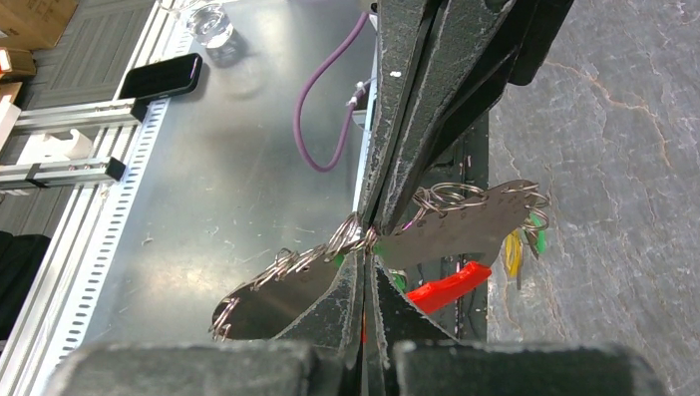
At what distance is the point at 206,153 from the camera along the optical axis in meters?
0.633

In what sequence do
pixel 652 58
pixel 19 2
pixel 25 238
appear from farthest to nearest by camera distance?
1. pixel 19 2
2. pixel 25 238
3. pixel 652 58

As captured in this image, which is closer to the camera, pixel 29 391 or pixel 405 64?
pixel 405 64

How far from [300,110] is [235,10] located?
11.42 inches

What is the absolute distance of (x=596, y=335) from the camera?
381mm

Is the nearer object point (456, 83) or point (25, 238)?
point (456, 83)

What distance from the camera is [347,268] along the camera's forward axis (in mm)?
126

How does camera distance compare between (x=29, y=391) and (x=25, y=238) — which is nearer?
(x=29, y=391)

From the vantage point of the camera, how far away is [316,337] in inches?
3.14

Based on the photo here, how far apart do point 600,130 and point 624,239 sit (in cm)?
13.2

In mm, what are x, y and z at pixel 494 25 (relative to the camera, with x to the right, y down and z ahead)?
(39, -47, 116)

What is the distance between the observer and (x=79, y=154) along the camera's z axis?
70.8cm

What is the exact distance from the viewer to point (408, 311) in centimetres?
9.2

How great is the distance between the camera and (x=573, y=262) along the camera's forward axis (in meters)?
0.415

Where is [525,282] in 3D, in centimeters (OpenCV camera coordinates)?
(17.7, 8.5, 42.2)

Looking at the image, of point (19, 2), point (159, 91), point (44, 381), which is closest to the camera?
point (44, 381)

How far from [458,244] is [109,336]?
519 mm

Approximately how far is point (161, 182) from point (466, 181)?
432 millimetres

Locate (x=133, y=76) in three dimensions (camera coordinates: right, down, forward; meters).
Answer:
(-0.366, -0.206, 0.749)

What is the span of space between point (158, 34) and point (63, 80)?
76.36 inches

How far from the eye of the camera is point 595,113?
47.9 centimetres

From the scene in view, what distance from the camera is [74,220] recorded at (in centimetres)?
65.5

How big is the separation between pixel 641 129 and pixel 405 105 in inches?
17.49
